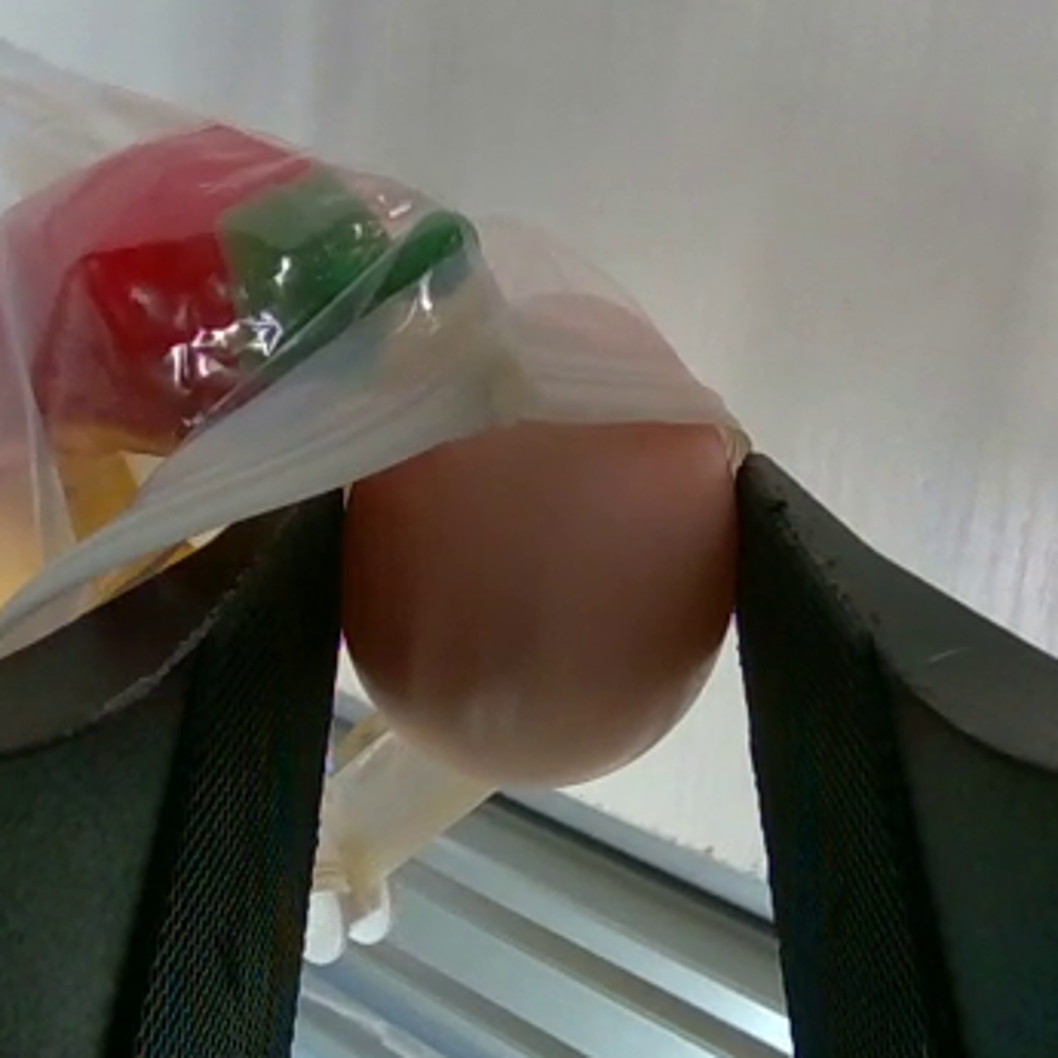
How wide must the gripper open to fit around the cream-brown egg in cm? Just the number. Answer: 4.4
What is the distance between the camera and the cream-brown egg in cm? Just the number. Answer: 12.9
